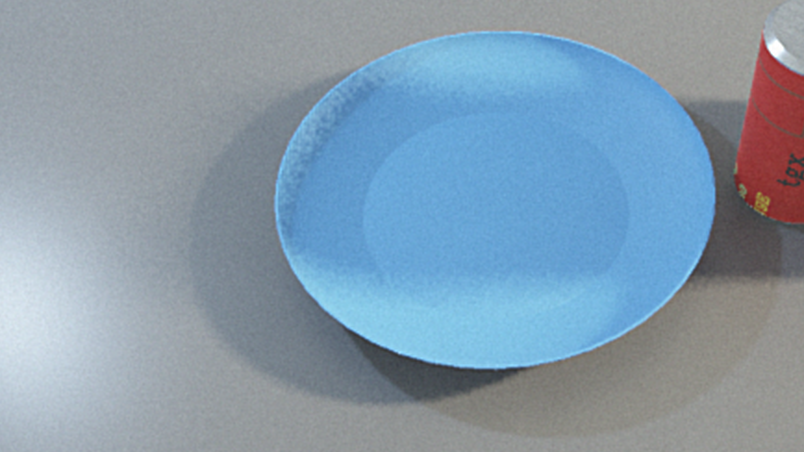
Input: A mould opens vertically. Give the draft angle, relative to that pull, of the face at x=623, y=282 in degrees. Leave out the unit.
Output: 67
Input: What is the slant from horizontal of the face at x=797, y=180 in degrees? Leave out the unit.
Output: 90
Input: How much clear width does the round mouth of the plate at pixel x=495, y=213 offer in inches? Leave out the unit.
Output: 9.6
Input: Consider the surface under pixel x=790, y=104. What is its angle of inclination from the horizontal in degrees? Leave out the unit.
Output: 90
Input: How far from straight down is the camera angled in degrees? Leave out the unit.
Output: 39
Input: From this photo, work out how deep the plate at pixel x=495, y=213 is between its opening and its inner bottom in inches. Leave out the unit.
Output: 1.1
